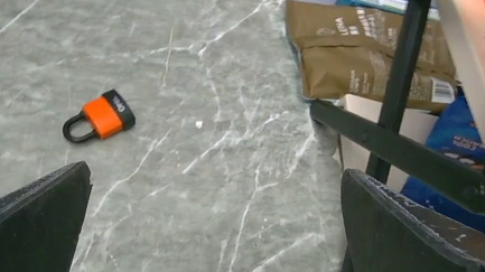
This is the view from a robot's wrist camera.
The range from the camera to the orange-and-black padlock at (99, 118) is 46.4 centimeters.
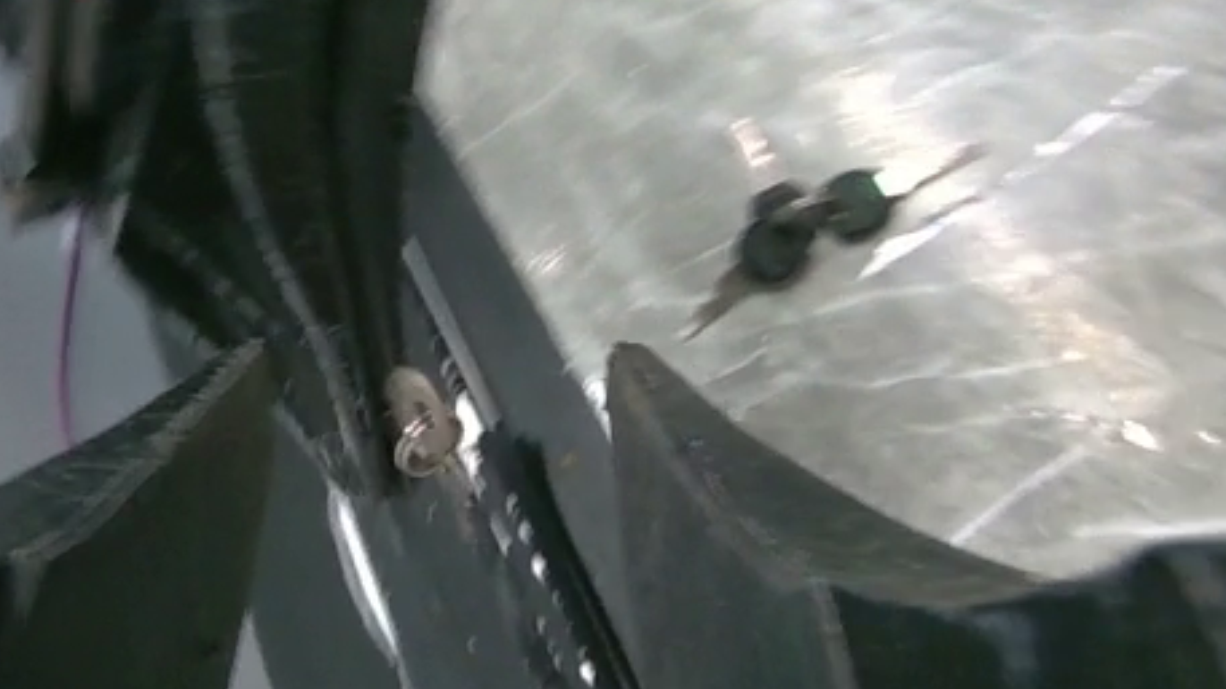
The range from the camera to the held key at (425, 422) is 20.6 centimeters.
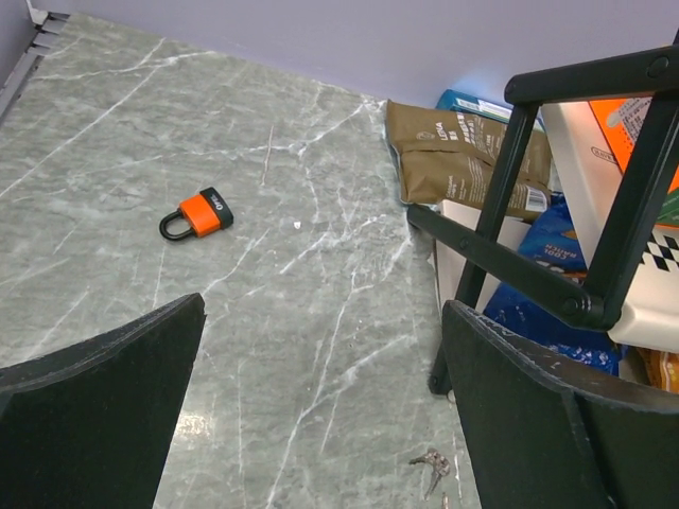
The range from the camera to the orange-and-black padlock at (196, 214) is 43.5 centimeters.
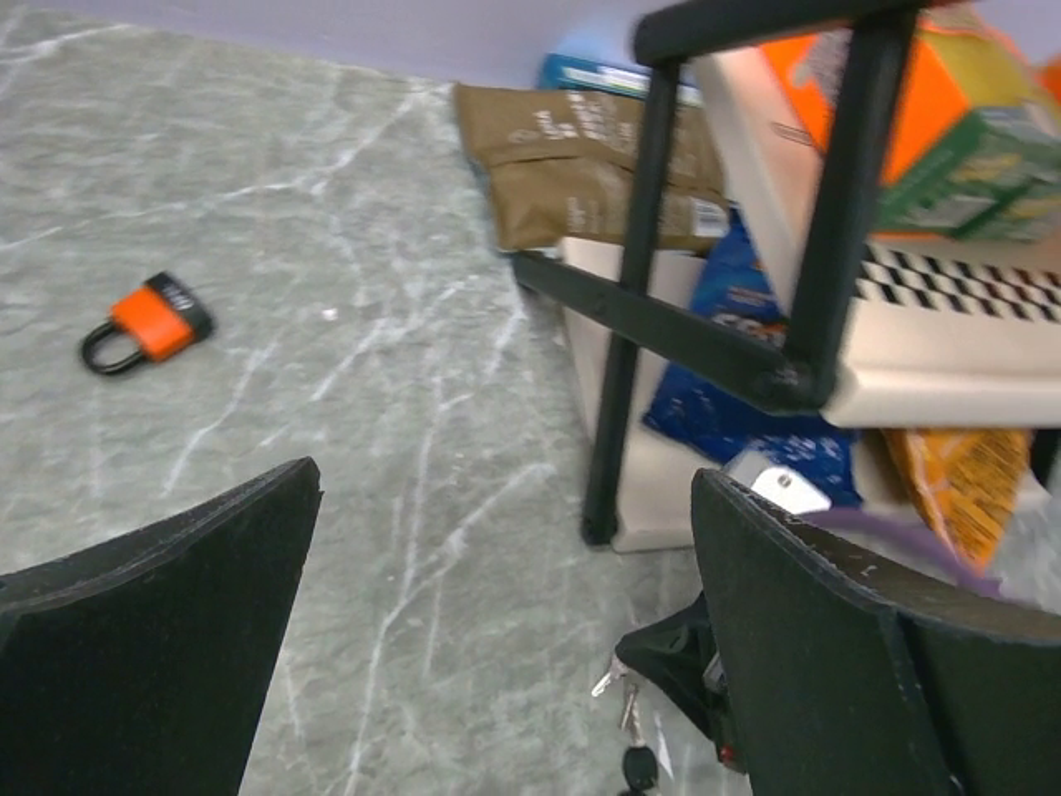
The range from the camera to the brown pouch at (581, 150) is 56.7 centimeters.
